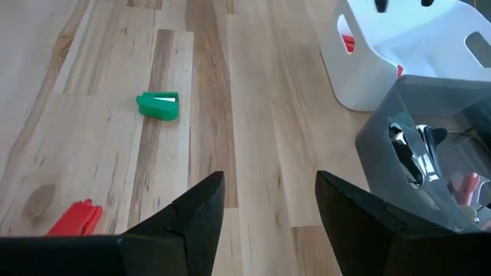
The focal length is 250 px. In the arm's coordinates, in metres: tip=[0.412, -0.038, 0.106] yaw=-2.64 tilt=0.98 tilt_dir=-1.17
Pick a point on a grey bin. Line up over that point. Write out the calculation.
Grey bin: pixel (413, 167)
Spot straight below the gripper: (242, 239)
Gap right in the image: about 0.126 m
Gap up in the image: about 0.046 m
Image right, in the arm's axes = (cos(yaw), sin(yaw)) = (cos(-2.64), sin(-2.64)) = (-0.877, -0.481)
Image up, in the arm's axes = (-sin(yaw), cos(yaw)) = (0.481, -0.877)
Move = gap right * image right + gap up * image up = 0.126 * (-0.877, -0.481) + 0.046 * (0.481, -0.877) = (-0.088, -0.101) m
Target = tip + move = (0.412, -0.038) + (-0.088, -0.101) = (0.324, -0.139) m
Distance to move = sqrt((-0.088)^2 + (-0.101)^2) = 0.134 m
Lined up before the move (within 0.02 m)? 0.134 >= 0.02, so no
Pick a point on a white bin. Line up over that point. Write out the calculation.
White bin: pixel (411, 37)
Spot straight below the gripper: (242, 239)
Gap right in the image: about 0.241 m
Gap up in the image: about 0.285 m
Image right, in the arm's axes = (cos(yaw), sin(yaw)) = (cos(-2.64), sin(-2.64)) = (-0.877, -0.481)
Image up, in the arm's axes = (-sin(yaw), cos(yaw)) = (0.481, -0.877)
Move = gap right * image right + gap up * image up = 0.241 * (-0.877, -0.481) + 0.285 * (0.481, -0.877) = (-0.074, -0.366) m
Target = tip + move = (0.412, -0.038) + (-0.074, -0.366) = (0.338, -0.404) m
Distance to move = sqrt((-0.074)^2 + (-0.366)^2) = 0.373 m
Lined up before the move (within 0.02 m)? 0.373 >= 0.02, so no
